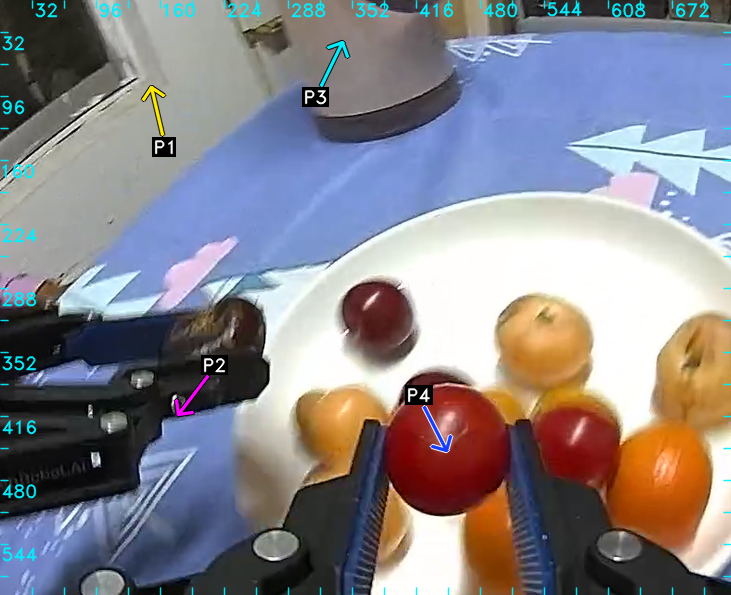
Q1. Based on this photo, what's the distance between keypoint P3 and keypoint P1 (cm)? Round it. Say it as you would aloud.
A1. one hundred twelve centimetres

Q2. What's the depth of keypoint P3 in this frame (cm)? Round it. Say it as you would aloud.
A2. forty-nine centimetres

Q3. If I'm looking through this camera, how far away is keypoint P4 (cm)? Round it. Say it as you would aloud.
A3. eleven centimetres

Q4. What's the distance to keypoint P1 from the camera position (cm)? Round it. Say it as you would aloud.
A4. one hundred forty centimetres

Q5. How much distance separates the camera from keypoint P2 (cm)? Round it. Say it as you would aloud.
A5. sixteen centimetres

